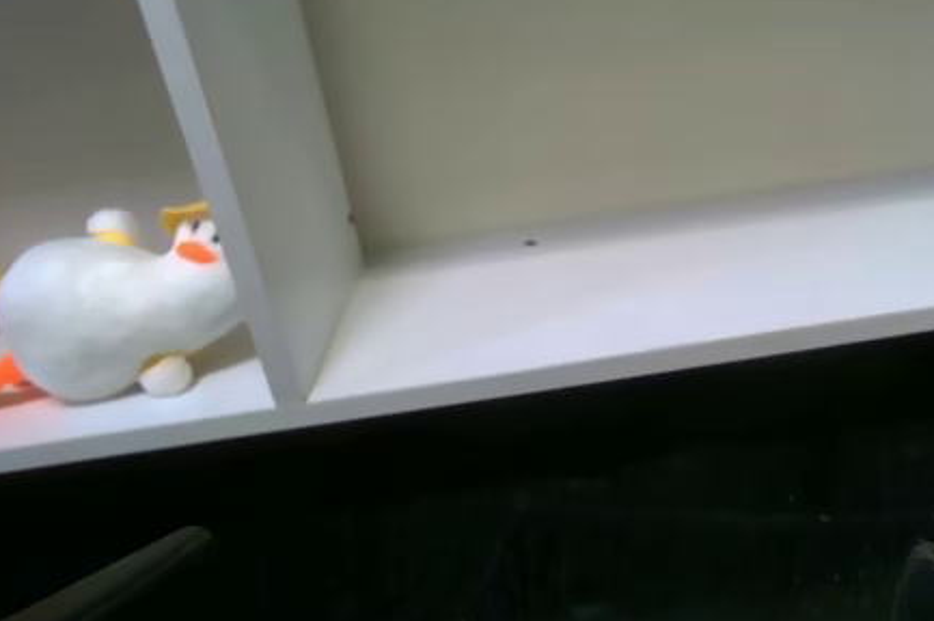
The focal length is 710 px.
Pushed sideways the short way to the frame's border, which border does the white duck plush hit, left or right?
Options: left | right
left
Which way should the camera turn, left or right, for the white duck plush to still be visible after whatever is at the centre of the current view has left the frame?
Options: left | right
left
